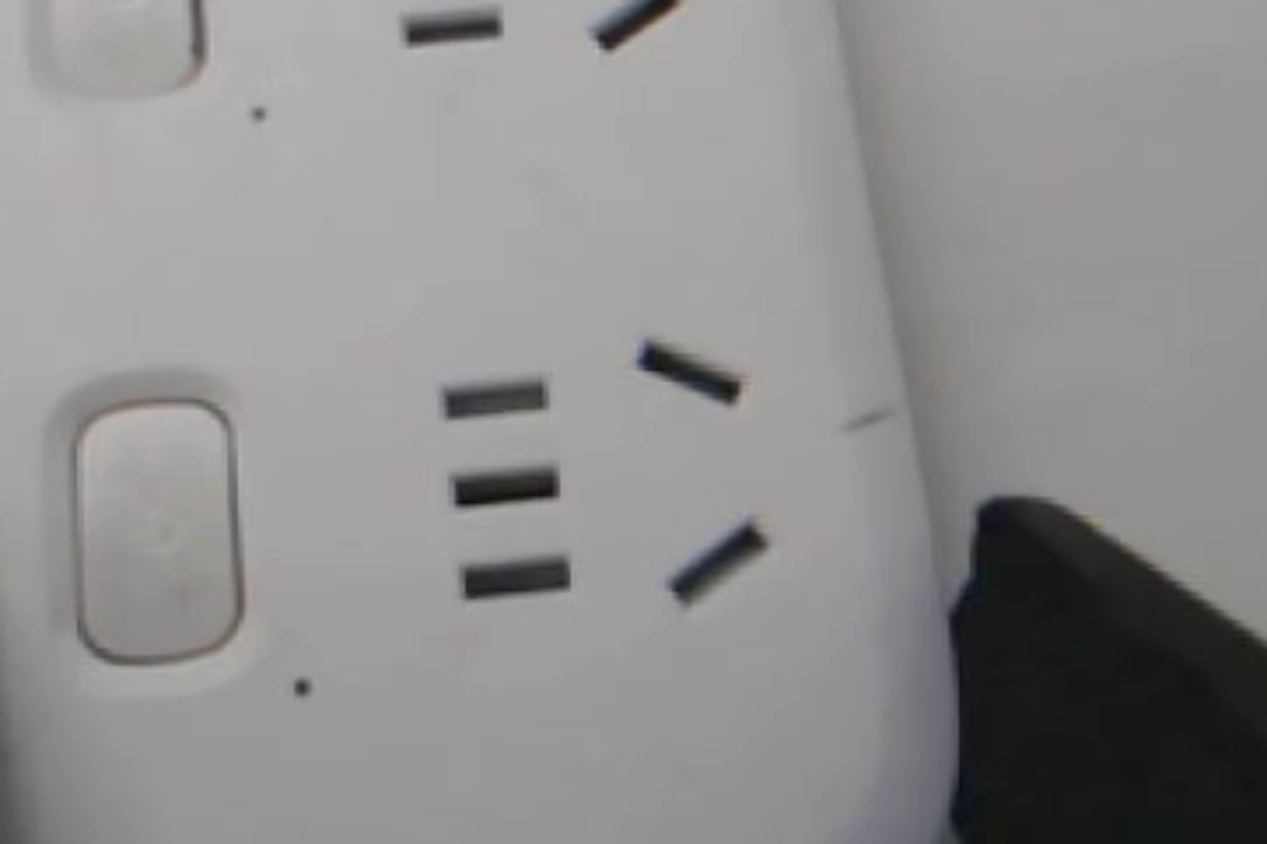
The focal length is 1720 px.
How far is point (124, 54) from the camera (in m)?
0.12
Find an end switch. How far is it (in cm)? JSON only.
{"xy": [159, 520], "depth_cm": 11.4}
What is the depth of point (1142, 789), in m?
0.09
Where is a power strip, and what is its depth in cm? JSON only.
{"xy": [449, 803], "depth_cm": 11.0}
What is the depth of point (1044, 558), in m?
0.11
